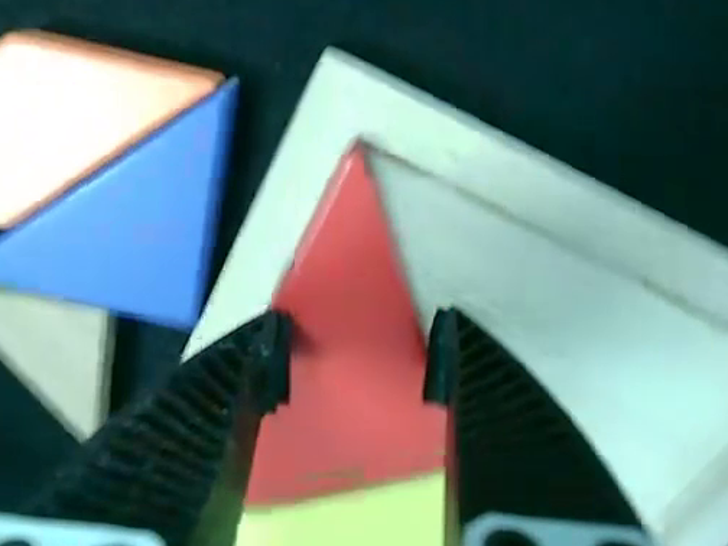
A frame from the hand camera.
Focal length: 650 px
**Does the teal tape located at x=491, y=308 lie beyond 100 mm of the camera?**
not visible

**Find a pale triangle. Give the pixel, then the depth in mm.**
x=45, y=341, 131 mm

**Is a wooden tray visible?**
yes

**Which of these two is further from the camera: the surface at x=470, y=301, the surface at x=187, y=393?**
the surface at x=470, y=301

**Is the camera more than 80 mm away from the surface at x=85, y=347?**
yes

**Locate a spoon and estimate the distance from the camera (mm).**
not in this picture

